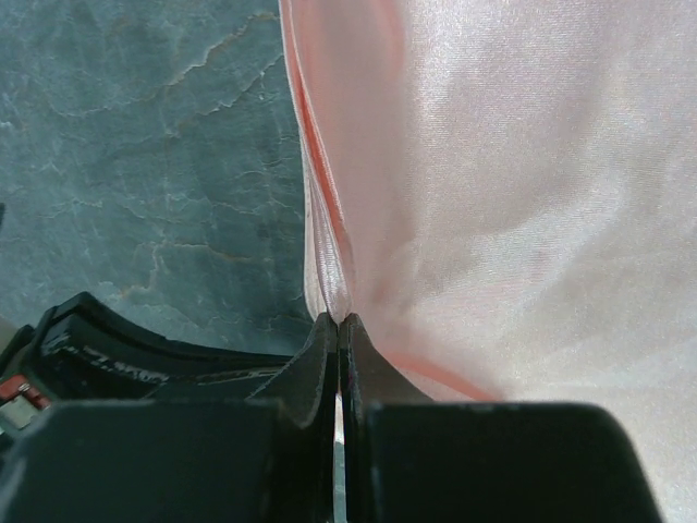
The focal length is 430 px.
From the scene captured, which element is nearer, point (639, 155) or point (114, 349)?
point (639, 155)

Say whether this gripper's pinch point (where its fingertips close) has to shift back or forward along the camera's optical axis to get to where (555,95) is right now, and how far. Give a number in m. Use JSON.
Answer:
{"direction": "back", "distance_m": 0.019}

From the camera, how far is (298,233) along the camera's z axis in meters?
0.200

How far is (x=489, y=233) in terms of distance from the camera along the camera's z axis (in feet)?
0.507

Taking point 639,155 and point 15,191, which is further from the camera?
point 15,191

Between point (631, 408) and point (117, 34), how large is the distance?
28.1 centimetres

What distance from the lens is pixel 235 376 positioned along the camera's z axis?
0.180 meters

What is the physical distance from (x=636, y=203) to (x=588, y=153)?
0.021 metres

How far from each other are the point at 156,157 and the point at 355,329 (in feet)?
0.551

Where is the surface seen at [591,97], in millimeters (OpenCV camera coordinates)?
(73, -49, 126)

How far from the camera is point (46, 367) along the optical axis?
13.6 centimetres

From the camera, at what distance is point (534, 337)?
6.34 inches

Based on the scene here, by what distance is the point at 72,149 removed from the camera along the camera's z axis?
0.266 metres

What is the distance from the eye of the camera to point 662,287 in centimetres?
13.4

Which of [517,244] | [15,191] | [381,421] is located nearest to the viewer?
[381,421]

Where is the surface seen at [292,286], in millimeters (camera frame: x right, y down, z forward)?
(-27, 12, 214)

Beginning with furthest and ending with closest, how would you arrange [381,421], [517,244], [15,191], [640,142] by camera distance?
[15,191], [517,244], [640,142], [381,421]

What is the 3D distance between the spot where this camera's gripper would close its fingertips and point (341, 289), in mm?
22

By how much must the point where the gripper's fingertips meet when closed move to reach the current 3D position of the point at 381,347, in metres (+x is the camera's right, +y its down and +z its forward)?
(0.018, 0.018, 0.046)

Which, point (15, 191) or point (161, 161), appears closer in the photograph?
point (161, 161)

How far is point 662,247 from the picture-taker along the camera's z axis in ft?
0.428

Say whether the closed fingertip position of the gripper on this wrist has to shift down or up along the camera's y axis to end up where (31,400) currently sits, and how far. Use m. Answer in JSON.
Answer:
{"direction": "down", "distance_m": 0.023}

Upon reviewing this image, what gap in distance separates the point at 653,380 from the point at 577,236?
5.7cm

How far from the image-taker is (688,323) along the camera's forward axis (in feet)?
0.441

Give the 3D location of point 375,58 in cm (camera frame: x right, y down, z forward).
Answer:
(1.0, -7.4, 15.3)

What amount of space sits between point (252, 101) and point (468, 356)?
14.4 centimetres
